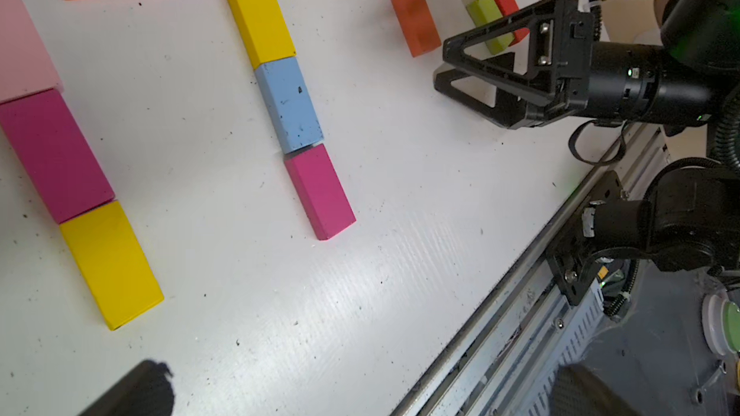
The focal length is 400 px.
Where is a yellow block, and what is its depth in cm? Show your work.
Pixel: (99, 236)
Edges: (88, 212), (139, 315)
Size in pixels = sqrt((139 - 88)^2 + (315 - 212)^2) = 115 px
Actual size ≈ 5.7 cm
Distance from the camera = focal length * actual size / size in pixels = 400 * 5.7 / 115 = 19.8 cm
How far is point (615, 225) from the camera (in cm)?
44.0
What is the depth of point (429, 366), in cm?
33.1
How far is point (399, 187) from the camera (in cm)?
33.7
